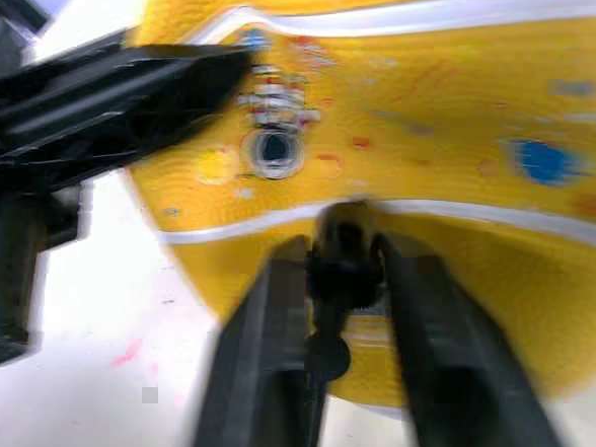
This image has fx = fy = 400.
Query: What's the length of the vector from the spot at 212,114 to the spot at 253,159? Report lengths in meters. Format: JSON
Result: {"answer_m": 0.018}
Query: Ranking the spot at 253,159 and the spot at 508,254 by distance from the camera, which comes out farther? Format: JSON
Result: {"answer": "spot at 253,159"}
Query: How far into the scene is the spot at 306,40, counting from the camera? Report lengths in meters. Format: JSON
Result: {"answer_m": 0.090}
Query: which is nearer, the spot at 161,236 or the spot at 363,14
Format: JSON
Result: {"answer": "spot at 363,14"}
